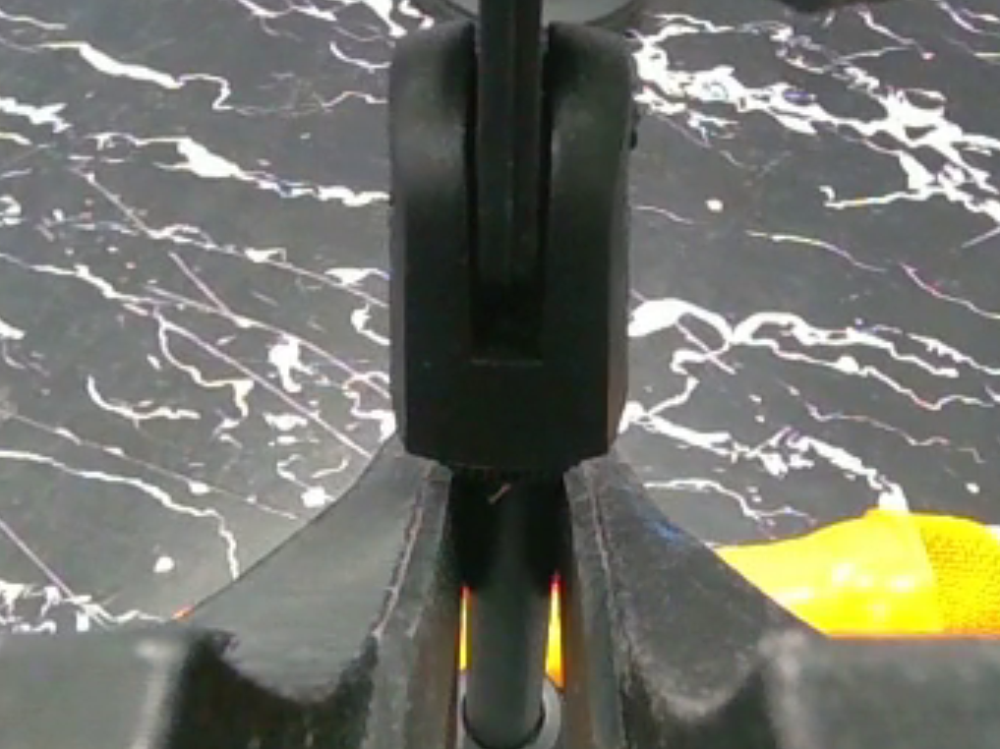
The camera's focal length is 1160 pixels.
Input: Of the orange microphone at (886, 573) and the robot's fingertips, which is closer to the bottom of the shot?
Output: The orange microphone at (886, 573)
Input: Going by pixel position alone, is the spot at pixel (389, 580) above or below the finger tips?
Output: Below
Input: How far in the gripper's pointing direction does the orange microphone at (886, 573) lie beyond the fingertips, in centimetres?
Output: Approximately 6.0 cm
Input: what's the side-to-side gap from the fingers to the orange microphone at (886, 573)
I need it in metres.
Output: Right 0.099 m
